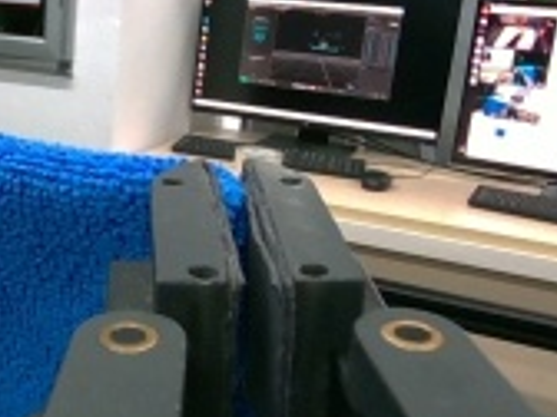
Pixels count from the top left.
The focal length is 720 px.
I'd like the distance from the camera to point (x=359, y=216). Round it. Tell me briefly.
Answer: Estimated at 137 cm.
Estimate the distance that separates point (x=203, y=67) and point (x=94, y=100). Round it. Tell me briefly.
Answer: Approximately 46 cm.
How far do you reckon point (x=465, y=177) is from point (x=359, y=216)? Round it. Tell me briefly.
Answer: Straight line: 45 cm.
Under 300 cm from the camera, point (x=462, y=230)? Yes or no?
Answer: Yes.
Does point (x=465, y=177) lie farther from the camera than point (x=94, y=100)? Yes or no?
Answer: Yes.
